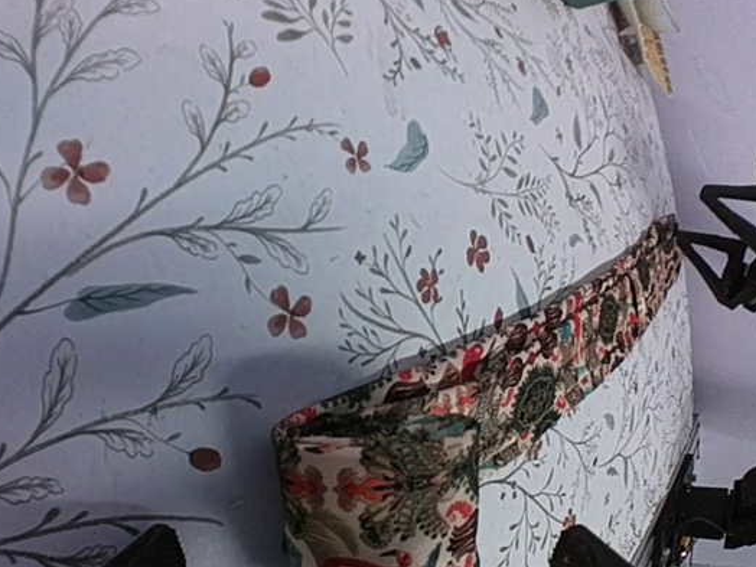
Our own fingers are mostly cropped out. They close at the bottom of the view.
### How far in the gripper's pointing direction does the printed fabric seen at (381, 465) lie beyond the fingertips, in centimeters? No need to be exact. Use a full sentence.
The approach depth from the fingertips to the printed fabric is about 1 centimeter.

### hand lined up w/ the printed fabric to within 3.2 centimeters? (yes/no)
Yes

